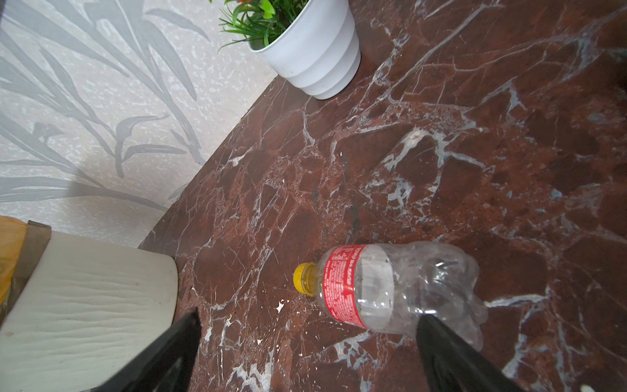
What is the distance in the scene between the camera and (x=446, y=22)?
0.811 feet

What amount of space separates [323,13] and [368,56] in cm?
10.2

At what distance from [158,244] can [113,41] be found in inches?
16.84

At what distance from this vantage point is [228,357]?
0.300 meters

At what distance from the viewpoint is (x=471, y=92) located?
208mm

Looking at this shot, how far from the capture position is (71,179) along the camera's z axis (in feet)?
1.690

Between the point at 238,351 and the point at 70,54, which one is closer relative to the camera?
the point at 238,351

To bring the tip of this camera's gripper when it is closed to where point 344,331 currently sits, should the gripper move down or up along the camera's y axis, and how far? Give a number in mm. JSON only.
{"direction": "down", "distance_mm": 71}

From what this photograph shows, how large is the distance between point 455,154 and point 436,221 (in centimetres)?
6.1

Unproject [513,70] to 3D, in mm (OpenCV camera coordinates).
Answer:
(181, -103, 191)

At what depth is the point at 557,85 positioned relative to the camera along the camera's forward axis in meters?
0.170

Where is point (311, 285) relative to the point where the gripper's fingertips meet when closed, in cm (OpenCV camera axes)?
(0.7, 3.2, 12.7)

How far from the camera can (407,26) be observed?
0.919 ft

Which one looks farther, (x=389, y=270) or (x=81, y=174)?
(x=81, y=174)

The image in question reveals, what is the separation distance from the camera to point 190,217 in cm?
51.1

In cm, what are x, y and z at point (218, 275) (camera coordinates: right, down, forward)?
(-14.7, 12.4, 37.3)

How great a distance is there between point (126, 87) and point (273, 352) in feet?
1.668

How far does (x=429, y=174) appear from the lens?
0.685 feet

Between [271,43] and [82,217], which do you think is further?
[82,217]

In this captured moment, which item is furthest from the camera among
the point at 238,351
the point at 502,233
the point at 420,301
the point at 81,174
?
the point at 81,174

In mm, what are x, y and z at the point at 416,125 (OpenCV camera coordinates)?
(117, -71, 232)

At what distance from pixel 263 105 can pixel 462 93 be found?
0.353 m

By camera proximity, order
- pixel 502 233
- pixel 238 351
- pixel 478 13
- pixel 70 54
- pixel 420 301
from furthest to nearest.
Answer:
1. pixel 70 54
2. pixel 238 351
3. pixel 478 13
4. pixel 502 233
5. pixel 420 301

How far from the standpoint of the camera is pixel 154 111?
1.535 feet

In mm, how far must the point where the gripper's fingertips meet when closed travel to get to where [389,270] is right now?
78

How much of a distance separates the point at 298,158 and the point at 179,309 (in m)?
0.350

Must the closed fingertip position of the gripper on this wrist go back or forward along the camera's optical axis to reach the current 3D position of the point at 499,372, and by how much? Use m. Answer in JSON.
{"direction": "back", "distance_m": 0.033}
